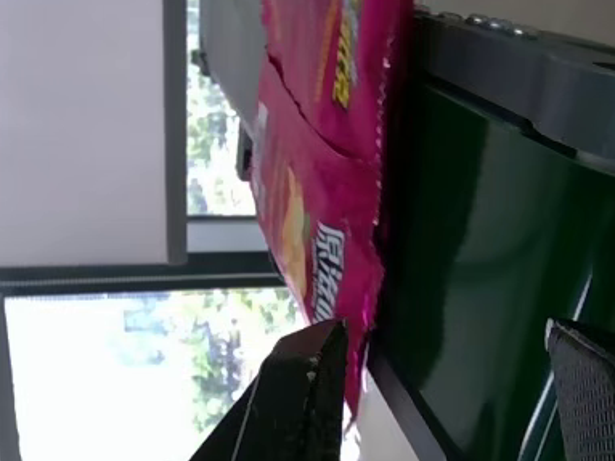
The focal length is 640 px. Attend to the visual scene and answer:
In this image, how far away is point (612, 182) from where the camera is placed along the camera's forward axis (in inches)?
4.06

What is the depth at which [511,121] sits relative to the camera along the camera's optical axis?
0.12 m

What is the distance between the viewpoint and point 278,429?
0.218ft

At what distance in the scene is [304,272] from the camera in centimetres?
22.0

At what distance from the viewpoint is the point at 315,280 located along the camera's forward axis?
0.21 meters

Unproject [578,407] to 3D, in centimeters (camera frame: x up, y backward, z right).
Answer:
(-2.5, -8.3, 3.8)

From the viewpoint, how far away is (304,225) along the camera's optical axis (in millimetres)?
215

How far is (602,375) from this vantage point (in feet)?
0.24

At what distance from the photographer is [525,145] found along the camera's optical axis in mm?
118

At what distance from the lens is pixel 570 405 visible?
0.09 meters

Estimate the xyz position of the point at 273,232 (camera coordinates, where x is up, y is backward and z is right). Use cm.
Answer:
(-0.1, -26.6, -1.3)

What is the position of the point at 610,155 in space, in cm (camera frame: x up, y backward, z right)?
(1.2, -9.8, 4.9)
